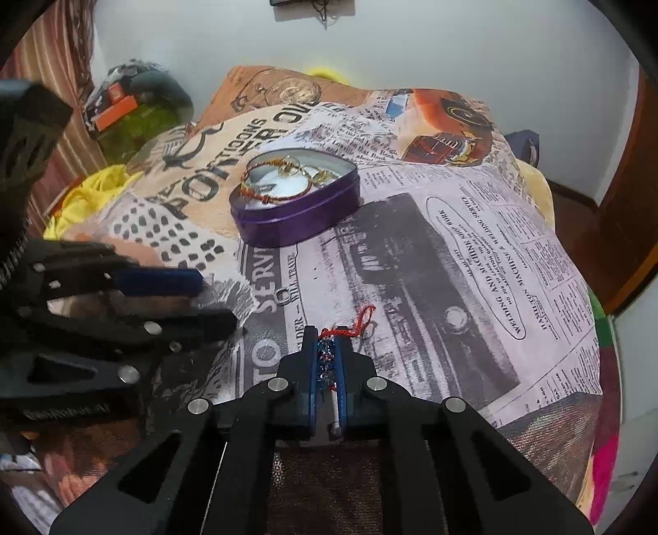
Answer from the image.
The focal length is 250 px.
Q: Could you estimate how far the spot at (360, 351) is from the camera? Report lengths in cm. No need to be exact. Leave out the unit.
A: 12
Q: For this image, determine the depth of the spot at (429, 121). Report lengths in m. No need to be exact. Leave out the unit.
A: 0.43
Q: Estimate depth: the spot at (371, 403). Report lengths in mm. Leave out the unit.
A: 69
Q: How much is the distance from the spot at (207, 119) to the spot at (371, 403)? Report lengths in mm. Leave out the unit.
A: 666
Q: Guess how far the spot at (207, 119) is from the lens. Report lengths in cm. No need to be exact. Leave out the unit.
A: 50
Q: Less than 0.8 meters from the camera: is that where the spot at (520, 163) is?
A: yes
